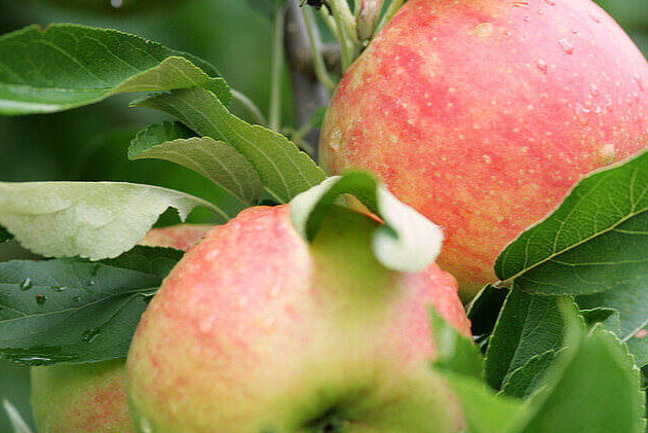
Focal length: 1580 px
> Next: the partially visible apple at (490, 106) or the apple at (293, 368), which is closer to the camera?
apple
